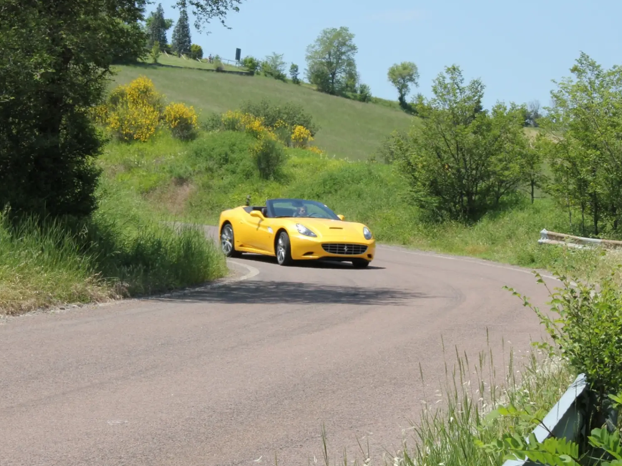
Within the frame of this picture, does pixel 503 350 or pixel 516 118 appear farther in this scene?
pixel 516 118

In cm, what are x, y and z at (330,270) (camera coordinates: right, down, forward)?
(41, 78, 1930)

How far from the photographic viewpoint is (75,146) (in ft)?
46.5

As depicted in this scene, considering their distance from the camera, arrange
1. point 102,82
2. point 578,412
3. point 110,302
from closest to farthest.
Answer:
1. point 578,412
2. point 110,302
3. point 102,82

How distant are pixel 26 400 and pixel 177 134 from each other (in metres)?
48.2

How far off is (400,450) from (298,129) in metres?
57.2

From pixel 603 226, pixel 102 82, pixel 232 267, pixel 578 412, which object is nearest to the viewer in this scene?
pixel 578 412

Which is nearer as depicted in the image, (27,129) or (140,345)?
(140,345)

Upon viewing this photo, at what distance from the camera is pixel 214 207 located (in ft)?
145

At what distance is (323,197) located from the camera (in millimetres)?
43379

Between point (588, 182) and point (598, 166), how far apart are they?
756mm

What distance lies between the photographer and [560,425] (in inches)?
136

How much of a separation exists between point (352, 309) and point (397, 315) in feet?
2.53

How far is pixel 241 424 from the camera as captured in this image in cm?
567

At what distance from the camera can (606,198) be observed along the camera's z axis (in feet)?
92.2

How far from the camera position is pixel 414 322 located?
10725 millimetres

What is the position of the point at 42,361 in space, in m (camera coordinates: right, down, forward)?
(-2.20, 1.06, 7.53)

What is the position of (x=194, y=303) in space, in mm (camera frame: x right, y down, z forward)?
(-1545, 937, 12171)

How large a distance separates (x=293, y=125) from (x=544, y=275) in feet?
163

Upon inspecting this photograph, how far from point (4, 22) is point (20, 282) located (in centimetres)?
480

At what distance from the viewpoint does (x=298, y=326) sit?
1009cm

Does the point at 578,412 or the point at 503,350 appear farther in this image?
the point at 503,350

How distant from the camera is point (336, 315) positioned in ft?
36.9
